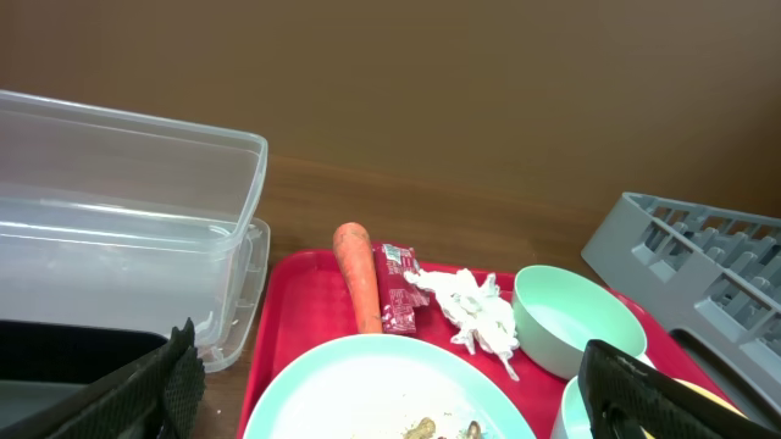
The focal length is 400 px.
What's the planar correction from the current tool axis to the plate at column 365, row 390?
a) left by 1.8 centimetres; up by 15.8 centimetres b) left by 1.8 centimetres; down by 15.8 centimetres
b
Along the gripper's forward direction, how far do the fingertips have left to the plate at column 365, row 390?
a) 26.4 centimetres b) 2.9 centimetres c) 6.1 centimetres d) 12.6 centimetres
d
